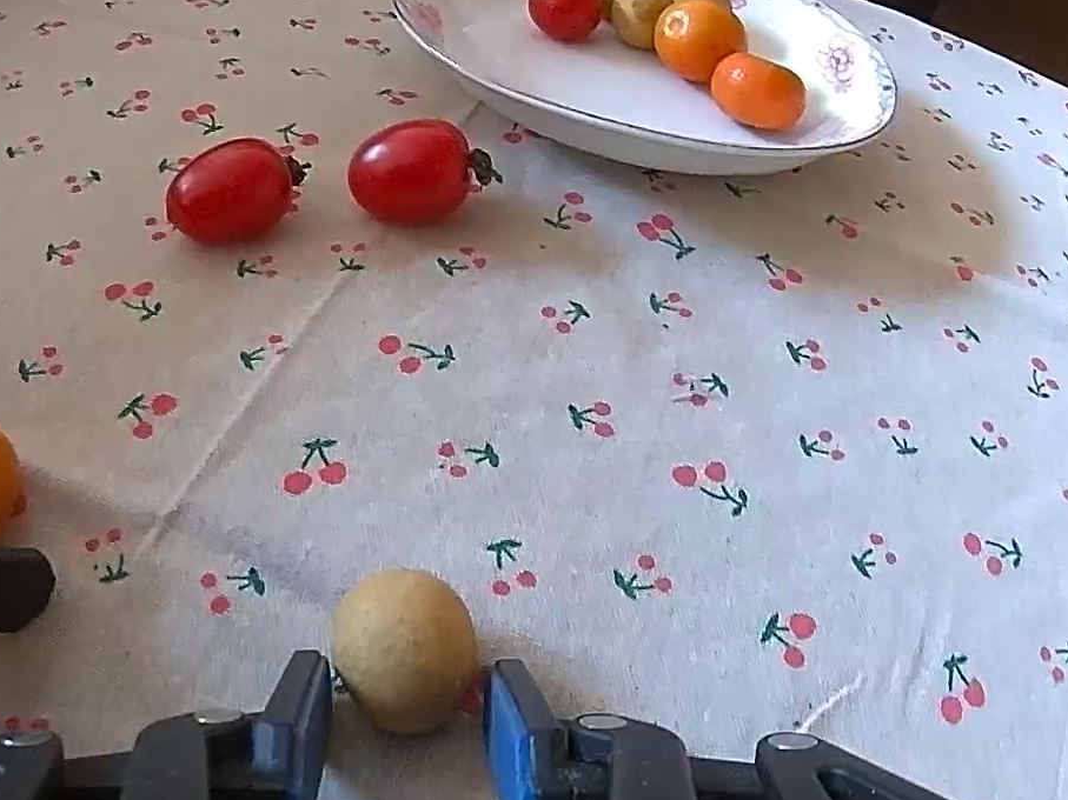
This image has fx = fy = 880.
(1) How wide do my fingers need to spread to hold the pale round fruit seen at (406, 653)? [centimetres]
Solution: Approximately 2.3 centimetres
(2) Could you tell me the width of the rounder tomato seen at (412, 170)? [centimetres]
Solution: Approximately 3.5 centimetres
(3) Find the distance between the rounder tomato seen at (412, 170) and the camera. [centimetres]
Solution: Approximately 23.4 centimetres
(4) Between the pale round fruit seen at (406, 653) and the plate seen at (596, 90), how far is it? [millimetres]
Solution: Approximately 234 millimetres
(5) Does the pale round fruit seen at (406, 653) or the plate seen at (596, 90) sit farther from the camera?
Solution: The plate
